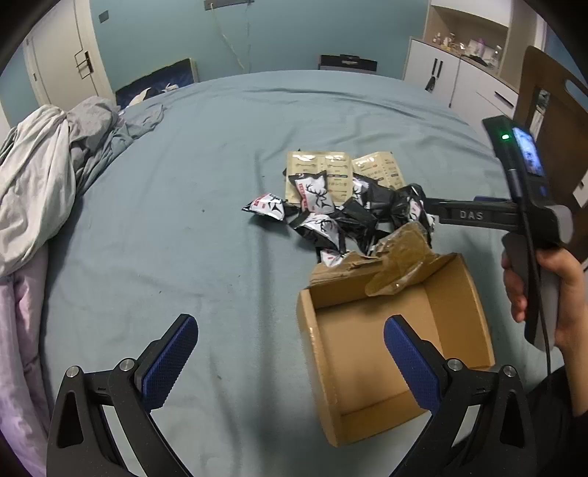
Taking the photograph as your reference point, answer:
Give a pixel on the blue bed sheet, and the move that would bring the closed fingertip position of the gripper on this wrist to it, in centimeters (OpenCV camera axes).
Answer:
[206,235], offset (-11.2, -5.5, 15.3)

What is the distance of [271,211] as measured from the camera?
10.57 inches

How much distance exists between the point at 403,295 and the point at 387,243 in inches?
4.32

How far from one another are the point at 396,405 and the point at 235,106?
2.162ft

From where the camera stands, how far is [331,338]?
0.222 meters

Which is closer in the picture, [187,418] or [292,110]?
[187,418]

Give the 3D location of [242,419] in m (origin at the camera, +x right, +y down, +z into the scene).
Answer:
(-0.049, 0.166, 0.175)

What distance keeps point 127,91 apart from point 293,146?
170.3cm

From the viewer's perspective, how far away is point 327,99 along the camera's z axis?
0.498 metres

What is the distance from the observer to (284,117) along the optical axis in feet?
1.449

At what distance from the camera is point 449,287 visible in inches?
8.03

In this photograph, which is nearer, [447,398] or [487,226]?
[447,398]

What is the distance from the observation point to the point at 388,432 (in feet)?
0.544

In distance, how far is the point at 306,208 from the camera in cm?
29.0

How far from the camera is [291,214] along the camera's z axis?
0.285 m

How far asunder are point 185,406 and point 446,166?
58.8 cm

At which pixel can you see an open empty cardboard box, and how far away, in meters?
(361, 348), 0.216 meters

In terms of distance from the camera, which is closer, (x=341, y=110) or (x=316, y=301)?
(x=316, y=301)

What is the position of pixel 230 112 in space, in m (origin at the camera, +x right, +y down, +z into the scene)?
(-0.149, -0.340, 0.467)

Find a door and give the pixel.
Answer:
[63, 51]
